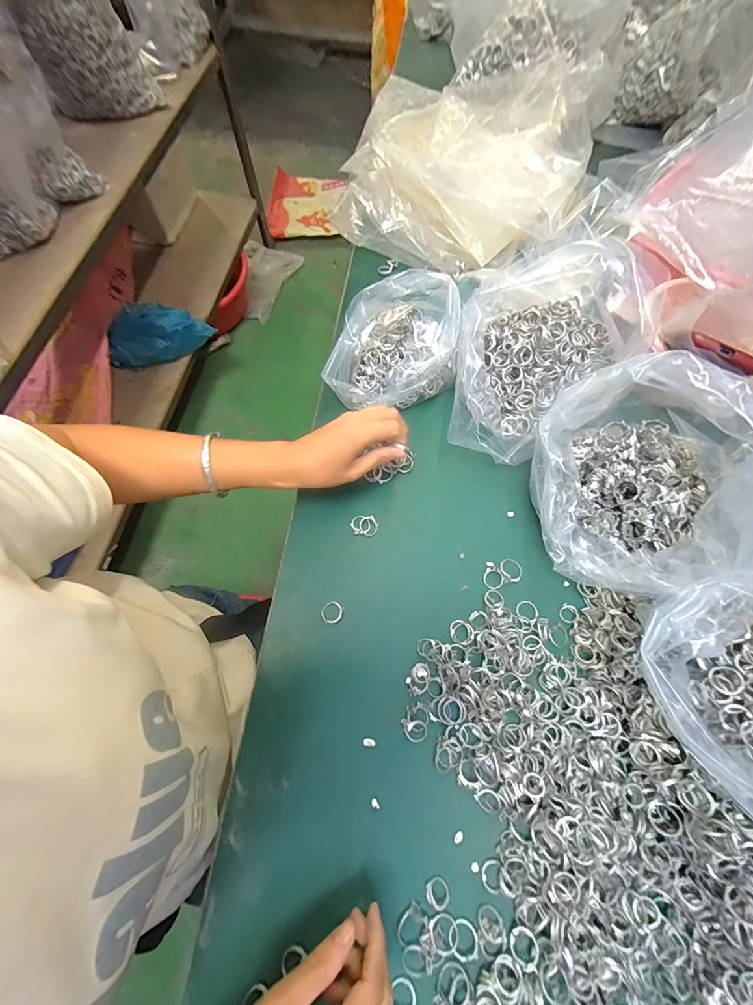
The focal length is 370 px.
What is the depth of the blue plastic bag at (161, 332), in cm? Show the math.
Endpoints: (107, 334), (214, 334)
Real size ~ 30.1 cm
Size in the image = 214 - 107 = 107 px
Distance from the camera = focal length * real size / size in the image = 370 * 30.1 / 107 = 104.1 cm
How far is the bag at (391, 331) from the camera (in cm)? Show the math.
Endpoints: (404, 270), (404, 409)
Real size ~ 15.5 cm
Size in the image = 409 - 270 = 139 px
Distance from the camera = focal length * real size / size in the image = 370 * 15.5 / 139 = 41.3 cm
